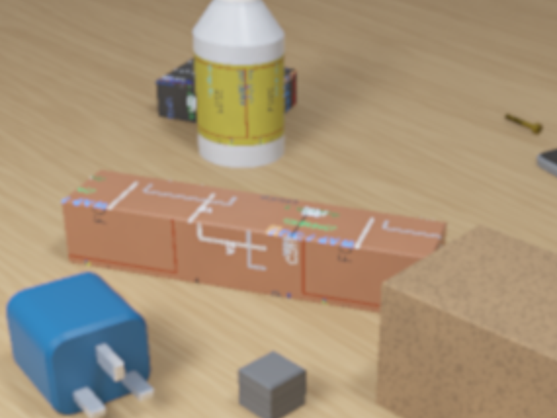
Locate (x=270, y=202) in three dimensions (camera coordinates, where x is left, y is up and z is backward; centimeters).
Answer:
(0.4, 0.4, -56.4)

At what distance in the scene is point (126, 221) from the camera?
0.56 metres

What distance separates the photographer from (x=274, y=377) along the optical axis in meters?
0.45

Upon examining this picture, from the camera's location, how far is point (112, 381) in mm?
462

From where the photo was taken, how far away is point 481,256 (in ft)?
1.48

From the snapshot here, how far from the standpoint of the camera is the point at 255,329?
0.52m

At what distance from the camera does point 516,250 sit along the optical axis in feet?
1.50

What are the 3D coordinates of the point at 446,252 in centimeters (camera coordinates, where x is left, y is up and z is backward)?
(-7.6, -2.0, -45.4)

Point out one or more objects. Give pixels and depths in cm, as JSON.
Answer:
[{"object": "cube", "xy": [272, 387], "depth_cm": 44.1}, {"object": "box", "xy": [514, 354], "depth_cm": 39.2}, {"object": "bottle", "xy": [239, 75], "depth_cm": 67.1}]

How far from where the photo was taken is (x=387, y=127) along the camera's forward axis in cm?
76.8

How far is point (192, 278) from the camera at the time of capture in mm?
560
